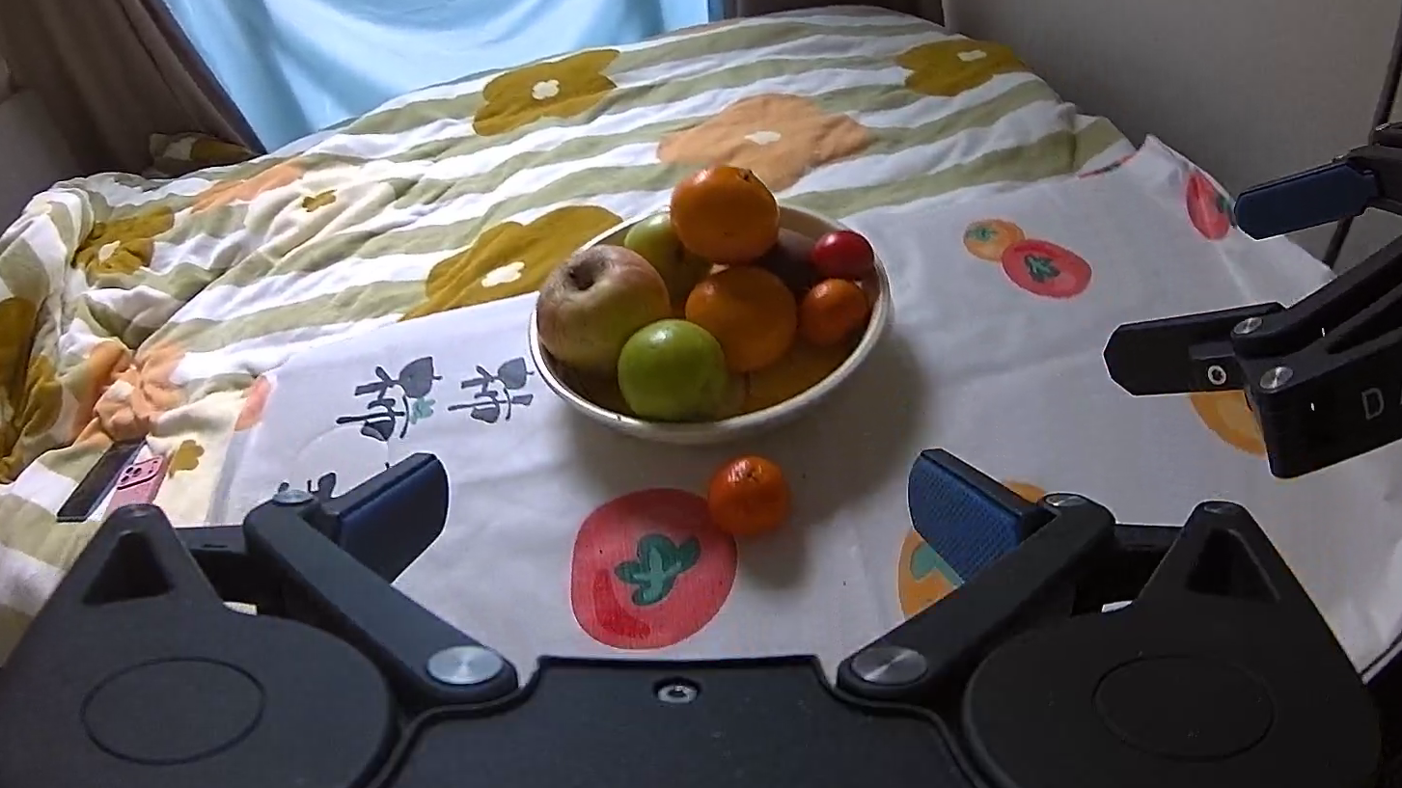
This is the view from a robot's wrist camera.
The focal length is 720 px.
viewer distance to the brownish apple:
36.3 centimeters
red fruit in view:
yes
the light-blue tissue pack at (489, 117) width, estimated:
not in the image
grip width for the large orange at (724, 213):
6.0 centimeters
